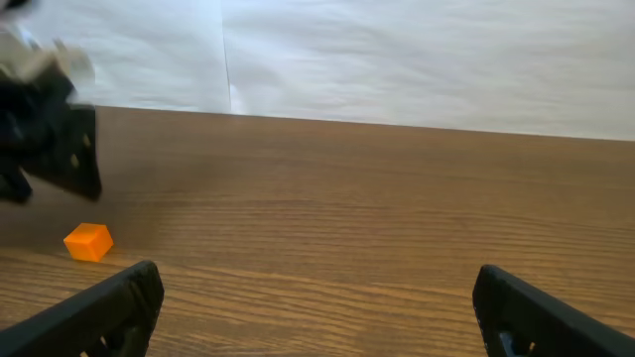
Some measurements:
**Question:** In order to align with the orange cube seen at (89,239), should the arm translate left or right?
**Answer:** The orange cube seen at (89,239)? left.

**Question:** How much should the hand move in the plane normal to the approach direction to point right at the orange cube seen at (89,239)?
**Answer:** It's 22.2 cm left and 12.2 cm down.

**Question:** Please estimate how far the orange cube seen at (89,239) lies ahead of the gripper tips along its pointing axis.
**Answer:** Around 17.0 cm forward.

